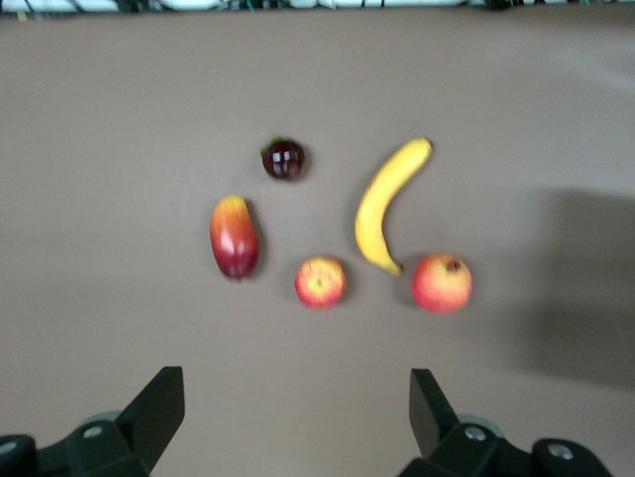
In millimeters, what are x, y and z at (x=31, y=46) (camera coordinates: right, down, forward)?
(-467, -317, 617)

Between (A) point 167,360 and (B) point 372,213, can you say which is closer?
(B) point 372,213

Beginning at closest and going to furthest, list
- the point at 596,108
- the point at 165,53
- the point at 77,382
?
the point at 596,108 < the point at 165,53 < the point at 77,382

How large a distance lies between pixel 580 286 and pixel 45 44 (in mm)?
894

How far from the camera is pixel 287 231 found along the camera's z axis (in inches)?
22.91

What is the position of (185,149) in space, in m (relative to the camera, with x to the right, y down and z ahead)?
(-0.210, -0.144, 0.594)

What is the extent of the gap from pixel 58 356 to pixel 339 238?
0.517 meters

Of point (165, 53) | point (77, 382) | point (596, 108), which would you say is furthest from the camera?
point (77, 382)

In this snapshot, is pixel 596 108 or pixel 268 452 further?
pixel 268 452

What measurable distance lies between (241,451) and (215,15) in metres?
0.680

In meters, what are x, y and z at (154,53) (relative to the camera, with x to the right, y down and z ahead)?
(-0.258, -0.294, 0.592)

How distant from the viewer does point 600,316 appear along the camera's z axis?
1.733ft

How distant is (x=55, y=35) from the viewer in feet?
2.004

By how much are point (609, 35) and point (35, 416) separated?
1.058m

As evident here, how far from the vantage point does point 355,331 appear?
22.71 inches

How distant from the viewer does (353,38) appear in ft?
1.812

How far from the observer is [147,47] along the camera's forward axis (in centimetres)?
59.2

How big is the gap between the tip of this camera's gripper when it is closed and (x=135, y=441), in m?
0.068

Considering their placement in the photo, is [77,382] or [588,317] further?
[77,382]

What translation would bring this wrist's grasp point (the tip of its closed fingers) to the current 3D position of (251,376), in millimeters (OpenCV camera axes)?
(-98, 147, 439)

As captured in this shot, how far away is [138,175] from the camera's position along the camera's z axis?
606 mm

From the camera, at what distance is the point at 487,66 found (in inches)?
20.87

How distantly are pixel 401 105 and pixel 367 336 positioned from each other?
339 mm

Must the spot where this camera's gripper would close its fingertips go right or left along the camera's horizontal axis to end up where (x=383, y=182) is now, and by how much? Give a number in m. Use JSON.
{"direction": "right", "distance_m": 0.096}

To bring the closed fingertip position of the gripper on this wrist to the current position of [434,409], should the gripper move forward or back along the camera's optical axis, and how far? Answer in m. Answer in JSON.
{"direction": "back", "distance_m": 0.045}

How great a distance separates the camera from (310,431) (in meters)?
0.596

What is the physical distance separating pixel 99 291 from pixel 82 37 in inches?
16.02
